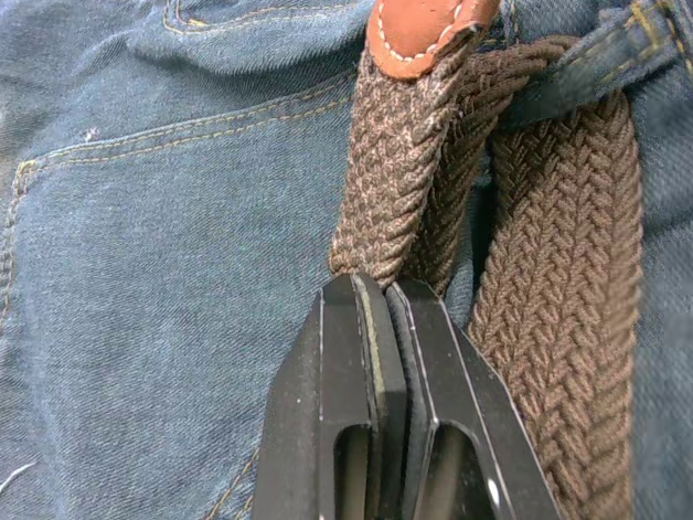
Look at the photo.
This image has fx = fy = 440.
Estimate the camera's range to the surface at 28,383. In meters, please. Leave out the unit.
0.156
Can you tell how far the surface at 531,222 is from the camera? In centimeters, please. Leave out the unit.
9.7
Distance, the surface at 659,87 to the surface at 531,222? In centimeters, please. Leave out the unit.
3.6
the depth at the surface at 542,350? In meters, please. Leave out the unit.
0.086
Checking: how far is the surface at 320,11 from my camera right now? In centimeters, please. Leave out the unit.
14.0
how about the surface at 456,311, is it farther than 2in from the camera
Yes
